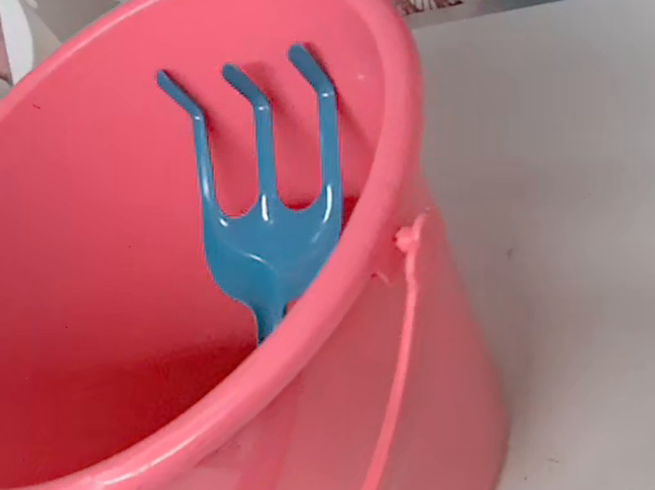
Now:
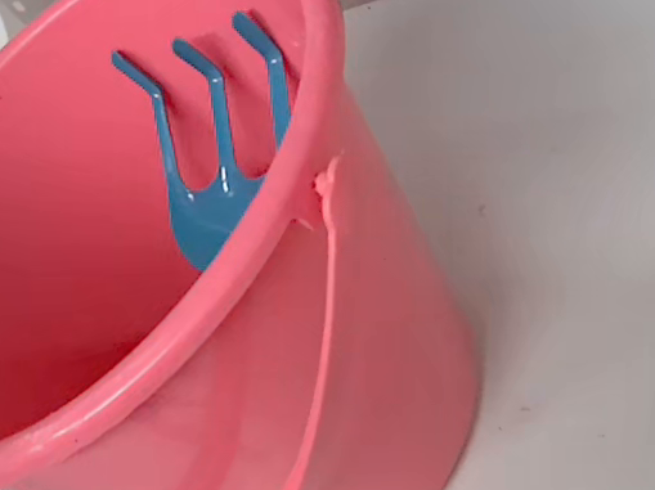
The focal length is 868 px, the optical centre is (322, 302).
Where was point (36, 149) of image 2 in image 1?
[72, 163]
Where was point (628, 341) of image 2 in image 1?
out of view
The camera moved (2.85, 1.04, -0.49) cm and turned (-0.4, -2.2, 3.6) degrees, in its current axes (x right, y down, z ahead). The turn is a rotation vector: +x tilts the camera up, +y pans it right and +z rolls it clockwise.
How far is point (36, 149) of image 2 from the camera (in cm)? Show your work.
In image 1: (72, 163)
Lens distortion: small, but non-square pixels can throw off triangulation
Depth by eye ~ 37.1 cm
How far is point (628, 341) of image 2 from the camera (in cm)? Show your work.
In image 1: out of view, so can't triangulate
Depth by eye ~ 35.4 cm
